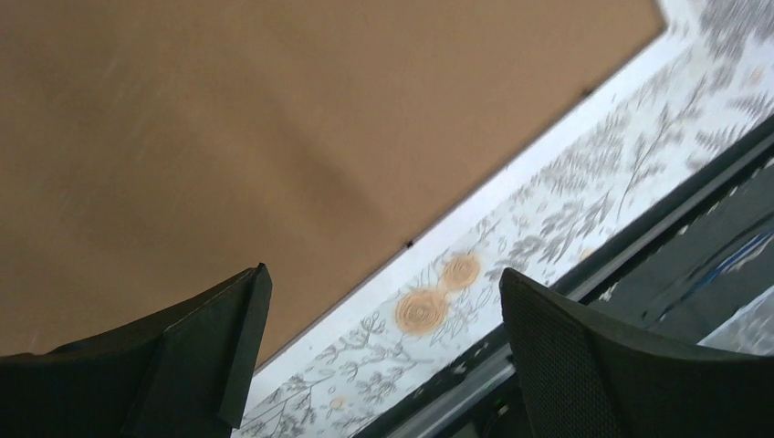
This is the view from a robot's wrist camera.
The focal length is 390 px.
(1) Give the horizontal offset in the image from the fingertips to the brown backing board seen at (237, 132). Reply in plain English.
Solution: It comes to 78 millimeters to the left.
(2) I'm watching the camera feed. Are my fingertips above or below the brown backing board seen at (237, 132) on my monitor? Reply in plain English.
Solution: The fingertips appear below the brown backing board seen at (237, 132) in the frame.
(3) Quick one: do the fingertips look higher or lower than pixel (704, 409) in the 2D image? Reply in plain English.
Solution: In the 2D image, the fingertips appear higher than pixel (704, 409).
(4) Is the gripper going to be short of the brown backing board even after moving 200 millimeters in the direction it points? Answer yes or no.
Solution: no
